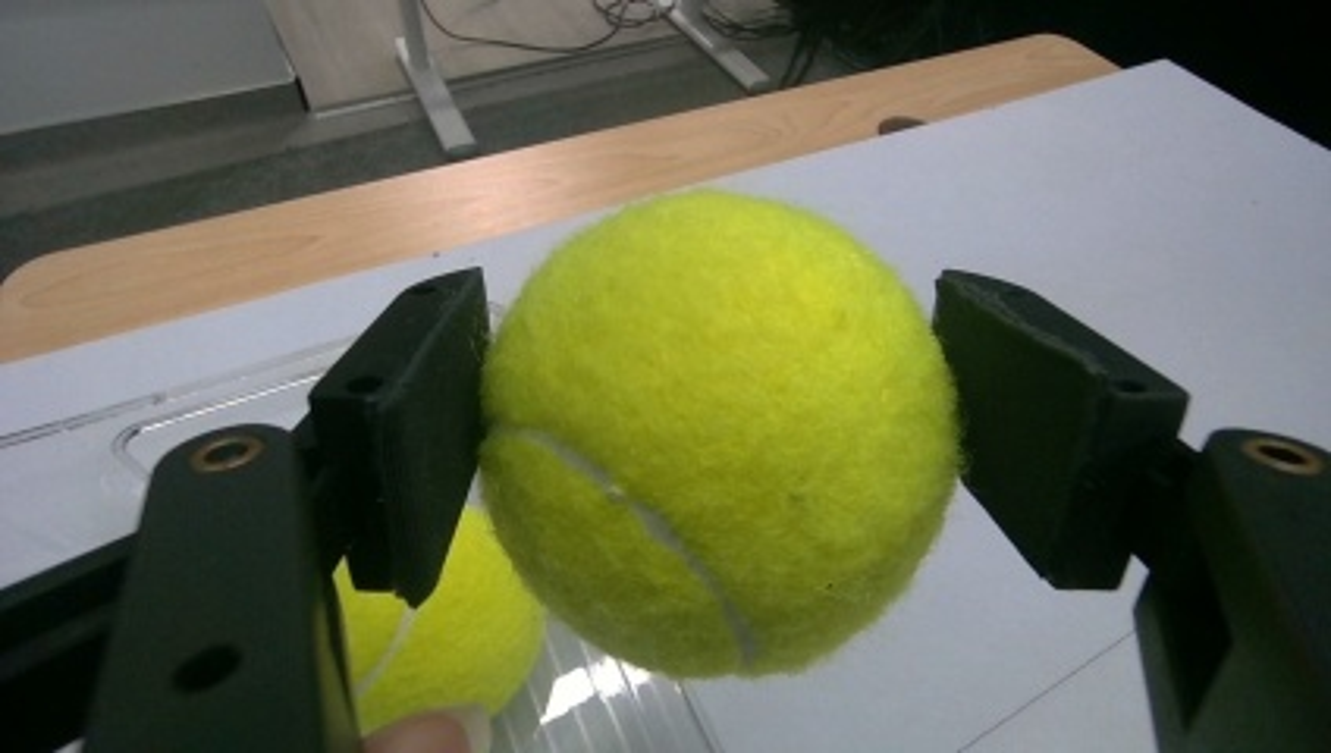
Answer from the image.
distance camera the yellow-green tennis ball at (717, 450)
Answer: 0.081 metres
Give your best guess for how wide the yellow-green tennis ball at (717, 450) is.
Answer: 0.066 metres
